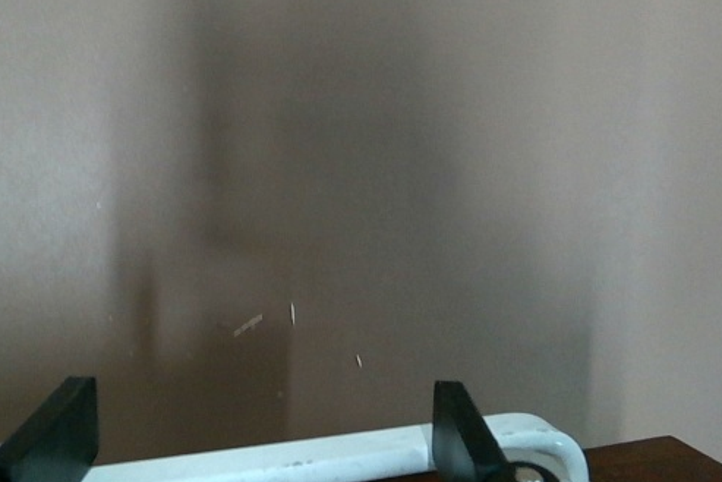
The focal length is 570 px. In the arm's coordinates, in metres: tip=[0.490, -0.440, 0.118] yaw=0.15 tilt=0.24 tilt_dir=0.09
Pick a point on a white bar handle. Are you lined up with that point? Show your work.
White bar handle: pixel (314, 466)
Spot straight below the gripper: (222, 277)
Error right in the picture ≈ 0.011 m
Error up in the picture ≈ -0.017 m
Picture right, in the arm's axes = (cos(yaw), sin(yaw)) = (cos(0.15), sin(0.15)) = (0.989, 0.149)
Picture up, in the arm's axes = (-sin(yaw), cos(yaw)) = (-0.149, 0.989)
Move = error right × picture right + error up × picture up = 0.011 × (0.989, 0.149) + (-0.017) × (-0.149, 0.989) = (0.013, -0.015) m
Goal = tip + move = (0.490, -0.440) + (0.013, -0.015) = (0.503, -0.455) m
Length of the move = √(0.013² + (-0.015)²) = 0.01985 m
Lined up (within 0.02 m)? 0.01985 < 0.02, so yes
